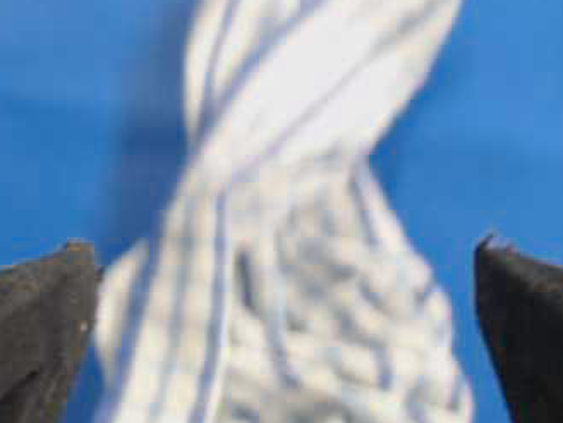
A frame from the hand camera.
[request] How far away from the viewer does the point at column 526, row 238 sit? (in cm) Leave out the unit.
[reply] 37.0
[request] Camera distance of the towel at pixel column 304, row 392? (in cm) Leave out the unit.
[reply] 33.5
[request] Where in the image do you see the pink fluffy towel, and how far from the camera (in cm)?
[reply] no pink fluffy towel visible
